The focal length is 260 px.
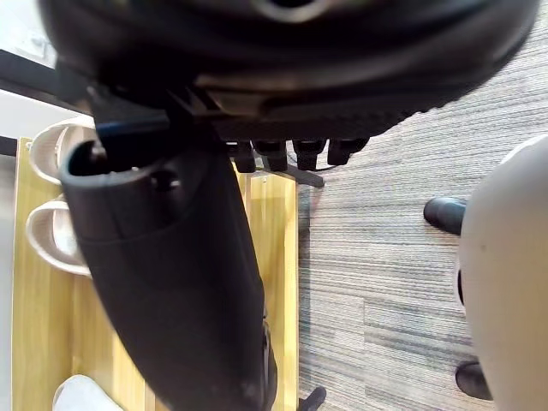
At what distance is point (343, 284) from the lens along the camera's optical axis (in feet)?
2.035

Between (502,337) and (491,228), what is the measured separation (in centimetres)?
6.5

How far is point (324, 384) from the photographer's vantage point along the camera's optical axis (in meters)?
0.628

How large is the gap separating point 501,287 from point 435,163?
1.479 feet

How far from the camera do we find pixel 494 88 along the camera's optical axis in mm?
485

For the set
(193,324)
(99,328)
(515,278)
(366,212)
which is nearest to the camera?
(193,324)

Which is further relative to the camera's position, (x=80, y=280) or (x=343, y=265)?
(x=343, y=265)

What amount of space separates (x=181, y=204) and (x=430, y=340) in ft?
2.056

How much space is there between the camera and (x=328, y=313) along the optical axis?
636 mm

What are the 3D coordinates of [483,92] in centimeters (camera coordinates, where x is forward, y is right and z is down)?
(49.4, 39.3, -22.7)

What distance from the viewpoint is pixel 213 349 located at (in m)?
0.062

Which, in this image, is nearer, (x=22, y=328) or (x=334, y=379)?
(x=22, y=328)

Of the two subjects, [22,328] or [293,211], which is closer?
[22,328]

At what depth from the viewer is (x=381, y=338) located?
1.860 ft

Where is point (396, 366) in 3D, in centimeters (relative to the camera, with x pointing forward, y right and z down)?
(54.6, 24.8, 33.5)

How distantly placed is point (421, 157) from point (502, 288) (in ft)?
1.513

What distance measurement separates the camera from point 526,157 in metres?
0.145

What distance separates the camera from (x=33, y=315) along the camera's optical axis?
355 mm

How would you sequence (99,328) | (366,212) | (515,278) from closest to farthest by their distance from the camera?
(515,278), (99,328), (366,212)

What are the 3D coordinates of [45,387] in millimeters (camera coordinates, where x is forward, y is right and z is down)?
(362, -345, 262)

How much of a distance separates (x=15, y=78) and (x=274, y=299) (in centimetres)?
53.7

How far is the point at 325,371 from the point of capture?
0.629 m

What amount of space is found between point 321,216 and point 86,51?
63.8 centimetres
